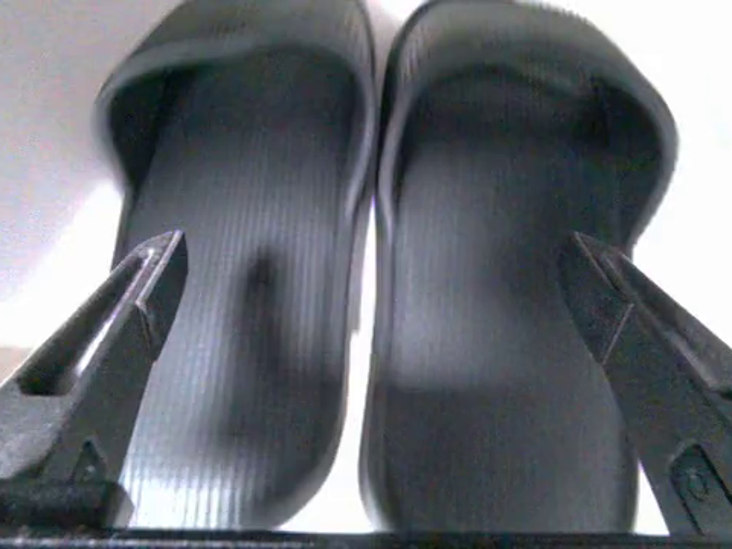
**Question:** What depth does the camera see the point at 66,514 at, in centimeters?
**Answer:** Somewhere near 6.0 cm.

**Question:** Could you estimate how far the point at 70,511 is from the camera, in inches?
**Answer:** The point at 70,511 sits about 2.4 in away.

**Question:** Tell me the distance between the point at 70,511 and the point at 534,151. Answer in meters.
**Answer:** About 0.184 m apart.

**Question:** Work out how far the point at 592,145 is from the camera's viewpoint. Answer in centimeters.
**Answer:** Roughly 19.6 cm.

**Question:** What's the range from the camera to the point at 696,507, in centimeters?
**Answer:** 8.2 cm or so.

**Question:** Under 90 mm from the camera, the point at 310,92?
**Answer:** no

